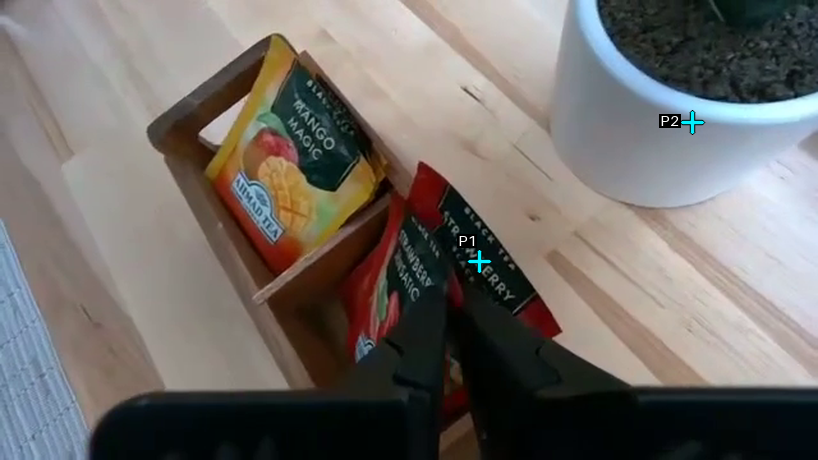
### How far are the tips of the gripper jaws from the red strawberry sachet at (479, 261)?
Approx. 1.3 cm

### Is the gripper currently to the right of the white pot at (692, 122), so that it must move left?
No

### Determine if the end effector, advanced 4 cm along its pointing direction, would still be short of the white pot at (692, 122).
No

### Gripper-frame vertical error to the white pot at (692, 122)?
4.4 cm up

